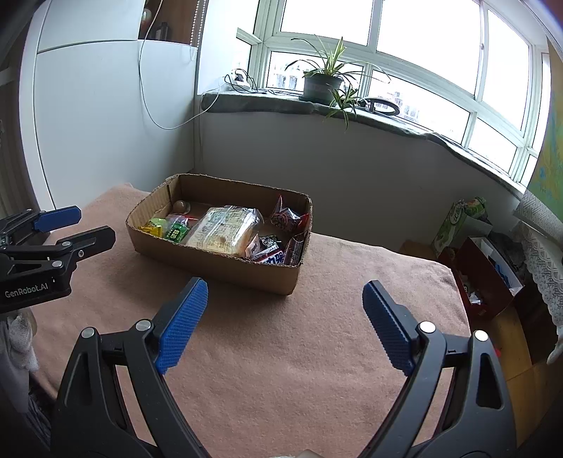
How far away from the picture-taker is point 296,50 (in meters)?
1.091

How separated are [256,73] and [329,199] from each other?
105.1cm

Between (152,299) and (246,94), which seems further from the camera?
(246,94)

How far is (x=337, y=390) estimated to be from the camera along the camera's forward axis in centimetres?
17.4

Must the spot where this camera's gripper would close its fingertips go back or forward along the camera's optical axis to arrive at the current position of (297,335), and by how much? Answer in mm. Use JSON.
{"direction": "forward", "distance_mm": 101}

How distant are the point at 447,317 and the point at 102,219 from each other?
26.18 inches

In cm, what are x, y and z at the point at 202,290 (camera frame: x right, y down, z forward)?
(-4.2, 3.5, 10.4)

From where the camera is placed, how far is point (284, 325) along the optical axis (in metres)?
0.240

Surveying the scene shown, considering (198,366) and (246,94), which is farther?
(246,94)

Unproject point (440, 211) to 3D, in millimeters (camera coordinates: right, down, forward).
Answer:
(662, -49, 736)

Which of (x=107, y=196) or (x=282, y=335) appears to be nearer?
(x=282, y=335)

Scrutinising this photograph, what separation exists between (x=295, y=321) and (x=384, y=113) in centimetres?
124.1

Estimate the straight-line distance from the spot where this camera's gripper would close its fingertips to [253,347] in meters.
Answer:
0.135

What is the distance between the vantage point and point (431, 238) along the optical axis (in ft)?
2.669

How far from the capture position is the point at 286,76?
124.3cm

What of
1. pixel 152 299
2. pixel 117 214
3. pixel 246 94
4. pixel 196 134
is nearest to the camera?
pixel 152 299

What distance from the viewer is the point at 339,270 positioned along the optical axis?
32.5 centimetres

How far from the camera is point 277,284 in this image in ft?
0.845

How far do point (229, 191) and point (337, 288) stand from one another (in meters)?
0.248

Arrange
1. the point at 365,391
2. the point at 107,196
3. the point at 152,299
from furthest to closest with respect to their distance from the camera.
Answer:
1. the point at 107,196
2. the point at 152,299
3. the point at 365,391

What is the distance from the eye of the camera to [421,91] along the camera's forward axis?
106.0cm

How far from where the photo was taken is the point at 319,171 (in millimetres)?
767

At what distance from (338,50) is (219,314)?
31.75 inches

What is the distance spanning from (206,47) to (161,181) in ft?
1.844

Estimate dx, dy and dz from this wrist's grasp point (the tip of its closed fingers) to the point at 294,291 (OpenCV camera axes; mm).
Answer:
(14, 56, 155)

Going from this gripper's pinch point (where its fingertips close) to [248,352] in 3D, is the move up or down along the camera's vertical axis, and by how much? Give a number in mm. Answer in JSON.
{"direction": "down", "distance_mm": 104}

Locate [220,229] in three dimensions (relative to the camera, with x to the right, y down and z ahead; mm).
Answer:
(-88, 8, 294)
